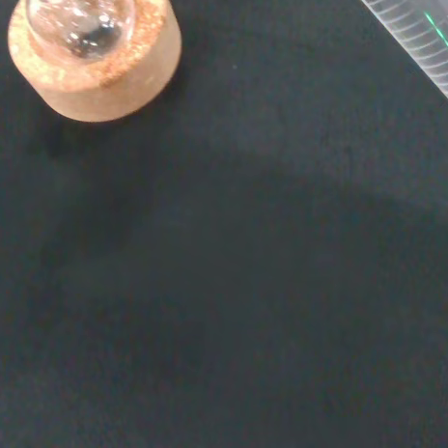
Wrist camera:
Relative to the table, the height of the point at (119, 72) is 2.9 cm.
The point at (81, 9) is 4.5 cm above the table.
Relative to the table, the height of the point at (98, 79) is 2.9 cm.
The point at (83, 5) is 4.5 cm above the table.
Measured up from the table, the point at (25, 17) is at 3.7 cm.
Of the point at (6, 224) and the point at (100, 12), the point at (6, 224) is lower.
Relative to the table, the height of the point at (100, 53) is 3.2 cm.
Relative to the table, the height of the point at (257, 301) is 0.0 cm.
